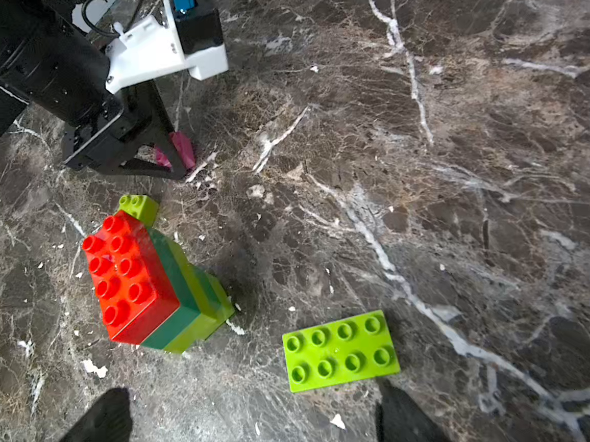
**If the two objects were actually the same size, which would look smaller in the image, the small pink plastic brick at (183,144) or the flat lime-green studded plastic brick at (341,349)?**
the small pink plastic brick

**Should a person facing the camera turn right to look at the red toy brick at (156,293)?**
yes

**A shout from the camera bounces off each object. Which of the small pink plastic brick at (183,144) or the flat lime-green studded plastic brick at (341,349) sends its echo back quicker?**
the flat lime-green studded plastic brick

**If something struck the red toy brick at (156,293) on its left as seen in the photo, would the red toy brick at (156,293) move toward the edge or the middle of the frame?**
the middle

**Which way would a fan aimed from the small pink plastic brick at (183,144) at the flat lime-green studded plastic brick at (341,349) push the air, right or left as seen by the camera?**
right

**Using the usual image convention with the origin at the top-left corner, which has a smaller row index: the red toy brick at (156,293) or the small pink plastic brick at (183,144)?**
the small pink plastic brick

